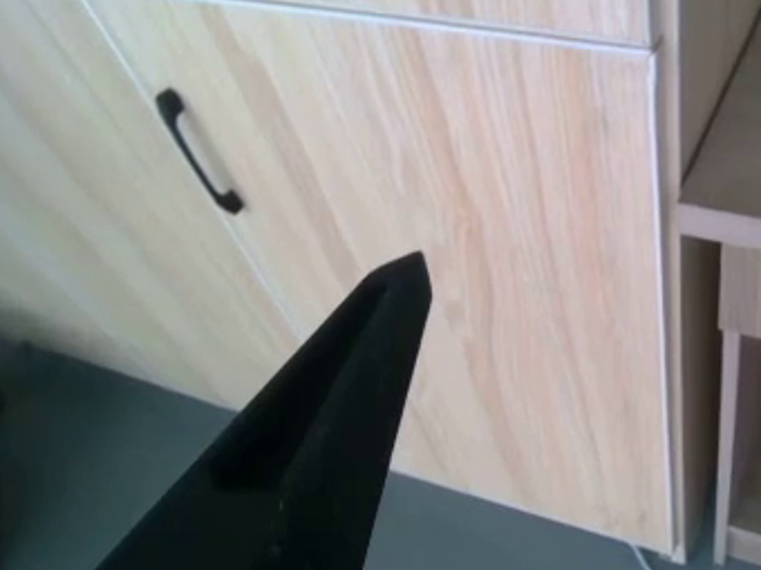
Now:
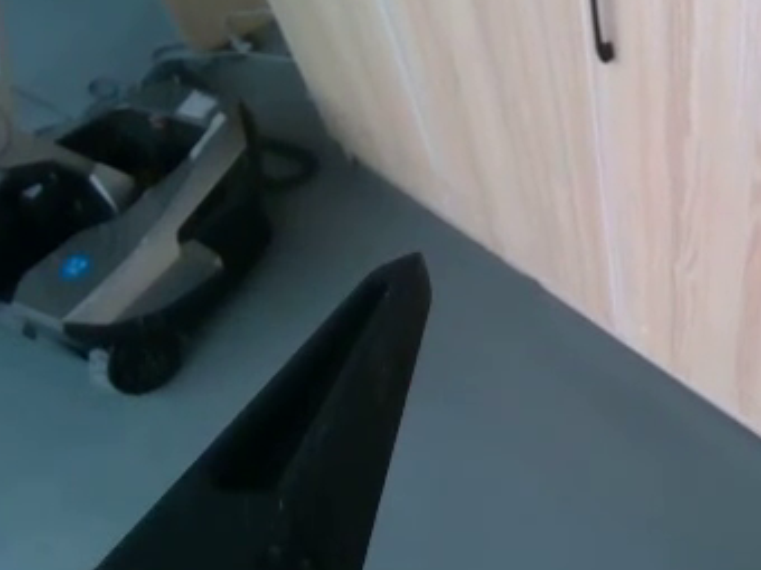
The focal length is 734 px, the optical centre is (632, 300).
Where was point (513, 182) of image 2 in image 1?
[204, 338]
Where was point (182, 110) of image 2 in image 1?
out of view
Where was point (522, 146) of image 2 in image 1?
[195, 302]
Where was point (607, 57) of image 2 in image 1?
[234, 206]
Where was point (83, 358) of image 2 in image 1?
out of view
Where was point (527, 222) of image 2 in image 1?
[238, 374]
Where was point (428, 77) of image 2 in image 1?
[56, 248]
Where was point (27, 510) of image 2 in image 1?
out of view
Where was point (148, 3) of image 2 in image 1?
out of view
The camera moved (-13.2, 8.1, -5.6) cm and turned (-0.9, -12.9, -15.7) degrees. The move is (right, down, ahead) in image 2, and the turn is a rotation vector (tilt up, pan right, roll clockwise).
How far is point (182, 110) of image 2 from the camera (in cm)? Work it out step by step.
Same point in image 1: out of view, so can't triangulate
Depth by eye: about 112.3 cm
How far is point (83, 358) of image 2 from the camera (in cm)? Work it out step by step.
Same point in image 1: out of view, so can't triangulate
Depth by eye: about 113.7 cm
